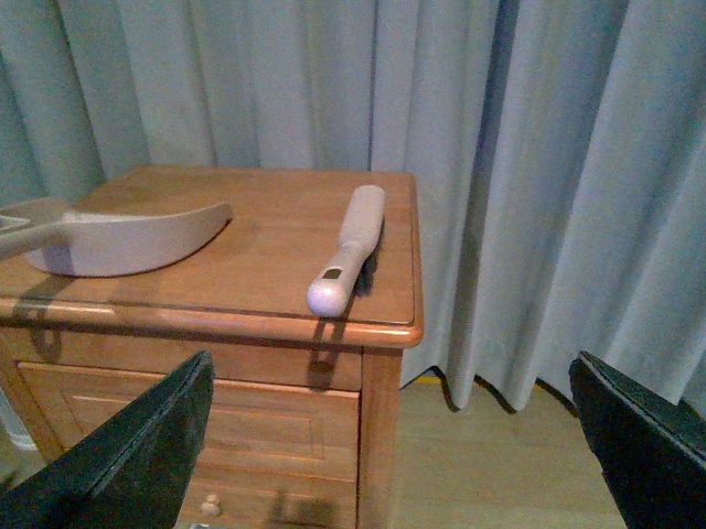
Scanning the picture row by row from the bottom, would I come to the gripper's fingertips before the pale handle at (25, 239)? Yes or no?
yes

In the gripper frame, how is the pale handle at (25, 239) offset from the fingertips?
left: 27.8 cm, down: 8.8 cm, forward: 24.5 cm

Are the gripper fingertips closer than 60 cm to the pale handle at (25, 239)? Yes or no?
yes

